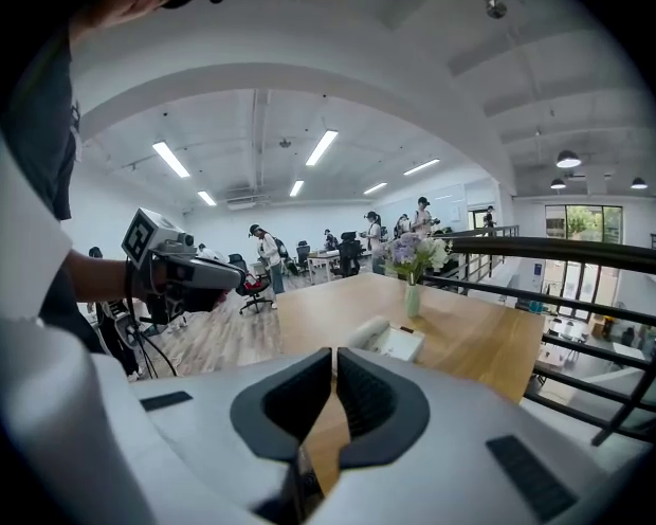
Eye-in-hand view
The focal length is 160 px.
How much distance separates the camera from the spot at pixel (249,178)? Round it. Tell me briefly.
Its depth is about 4.1m.

Camera-to-phone at (384,338) range? Round it. Tell me briefly.
Estimated at 0.4m.

From this vantage point, how far off is the spot at pixel (463,204)? Round it. Tell me briefly.
The depth is 3.7m.

Checking: how far is the spot at pixel (418,129) from my camera right now? Round it. Tell me briefly.
I'd estimate 2.8m.

Depth of the spot at pixel (404,128) from the viewer? Round it. Tell me briefly.
The spot at pixel (404,128) sits about 2.8m away.

Please determine whether the spot at pixel (469,297) is closer to the camera than the spot at pixel (298,157). Return a boolean.
true

Say the depth of the spot at pixel (406,148). Round it. Tell me briefly.
It's 3.6m away.

